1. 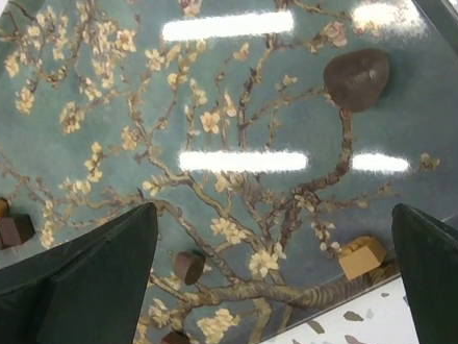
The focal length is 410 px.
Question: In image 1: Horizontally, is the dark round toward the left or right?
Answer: Right.

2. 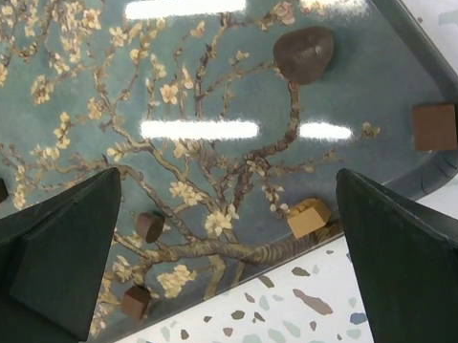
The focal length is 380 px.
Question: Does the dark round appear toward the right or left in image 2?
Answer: Right.

